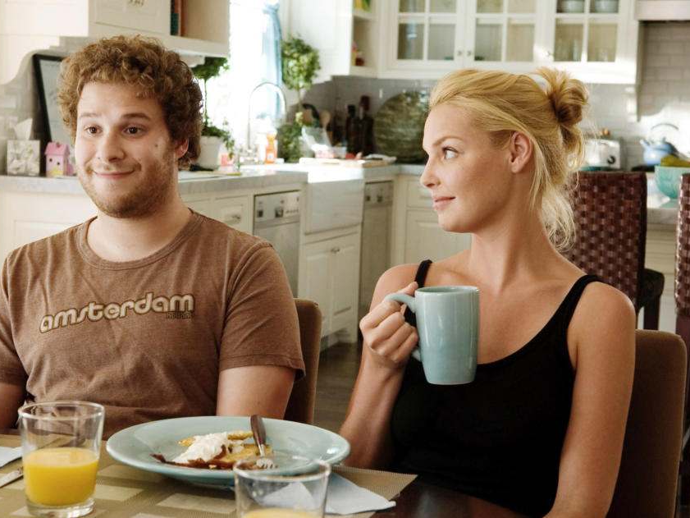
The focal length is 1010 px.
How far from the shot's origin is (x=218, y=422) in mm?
1273

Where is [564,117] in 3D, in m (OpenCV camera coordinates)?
(0.33, -0.21, 1.52)

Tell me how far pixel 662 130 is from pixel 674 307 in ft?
9.46

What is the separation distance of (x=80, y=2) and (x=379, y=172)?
2.69 meters

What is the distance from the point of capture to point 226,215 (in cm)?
400

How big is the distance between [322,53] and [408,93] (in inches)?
29.5

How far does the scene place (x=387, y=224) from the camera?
6.11 metres

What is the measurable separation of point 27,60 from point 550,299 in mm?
2585

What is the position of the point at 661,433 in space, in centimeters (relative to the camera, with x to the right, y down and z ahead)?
(43, 23, 136)

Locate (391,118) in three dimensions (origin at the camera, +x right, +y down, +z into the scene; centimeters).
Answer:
(30, -90, 651)

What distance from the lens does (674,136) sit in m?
6.17

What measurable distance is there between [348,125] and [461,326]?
5510 millimetres

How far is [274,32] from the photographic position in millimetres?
5808

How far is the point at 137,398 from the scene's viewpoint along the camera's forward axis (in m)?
1.58

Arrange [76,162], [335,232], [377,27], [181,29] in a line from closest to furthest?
[76,162] → [181,29] → [335,232] → [377,27]

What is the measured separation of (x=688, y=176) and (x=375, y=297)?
1.62 metres

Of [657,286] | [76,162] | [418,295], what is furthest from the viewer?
[657,286]

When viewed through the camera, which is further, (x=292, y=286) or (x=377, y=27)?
(x=377, y=27)

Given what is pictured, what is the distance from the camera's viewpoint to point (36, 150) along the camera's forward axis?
3510mm

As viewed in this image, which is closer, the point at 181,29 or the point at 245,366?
the point at 245,366

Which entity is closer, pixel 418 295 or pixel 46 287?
pixel 418 295

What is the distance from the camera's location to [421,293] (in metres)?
1.18

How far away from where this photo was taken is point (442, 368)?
119 centimetres
